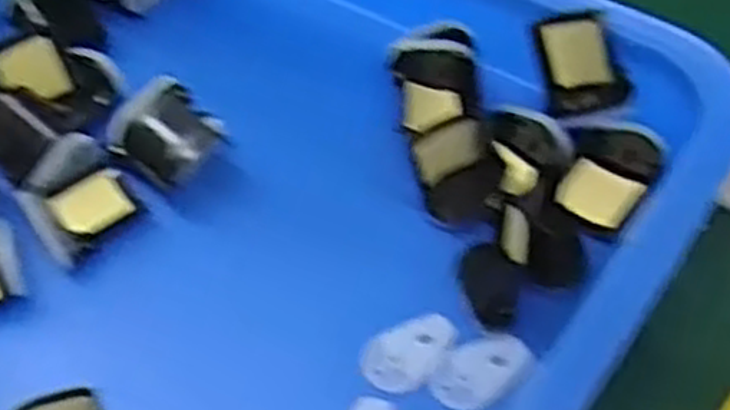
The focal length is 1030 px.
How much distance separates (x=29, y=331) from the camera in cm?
37.7

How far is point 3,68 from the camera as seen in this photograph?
0.41m

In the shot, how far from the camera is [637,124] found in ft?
1.30

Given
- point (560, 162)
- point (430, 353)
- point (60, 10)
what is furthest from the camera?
point (60, 10)

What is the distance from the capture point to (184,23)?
0.48 meters

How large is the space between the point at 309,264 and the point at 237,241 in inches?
1.18

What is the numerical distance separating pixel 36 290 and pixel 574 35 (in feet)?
0.76

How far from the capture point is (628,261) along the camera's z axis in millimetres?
349

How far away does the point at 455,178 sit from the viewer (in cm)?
39.7

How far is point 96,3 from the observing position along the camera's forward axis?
467 mm

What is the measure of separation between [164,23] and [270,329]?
0.17 m

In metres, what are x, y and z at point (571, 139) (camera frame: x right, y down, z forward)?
(0.079, -0.025, 0.400)

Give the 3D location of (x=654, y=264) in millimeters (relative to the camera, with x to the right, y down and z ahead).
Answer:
(96, 20, 345)

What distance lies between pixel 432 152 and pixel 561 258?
0.200ft

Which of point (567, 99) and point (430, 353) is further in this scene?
point (567, 99)

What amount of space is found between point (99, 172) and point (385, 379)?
14.9 cm

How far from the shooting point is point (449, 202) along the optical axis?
0.40 meters

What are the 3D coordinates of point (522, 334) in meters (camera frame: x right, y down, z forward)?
(0.055, 0.046, 0.364)

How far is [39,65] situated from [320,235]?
0.14 meters

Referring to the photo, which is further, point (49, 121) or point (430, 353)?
point (49, 121)

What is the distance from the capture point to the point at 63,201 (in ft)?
1.32

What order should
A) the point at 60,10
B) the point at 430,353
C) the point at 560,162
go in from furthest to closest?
the point at 60,10 → the point at 560,162 → the point at 430,353

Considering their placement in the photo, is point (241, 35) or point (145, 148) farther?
point (241, 35)
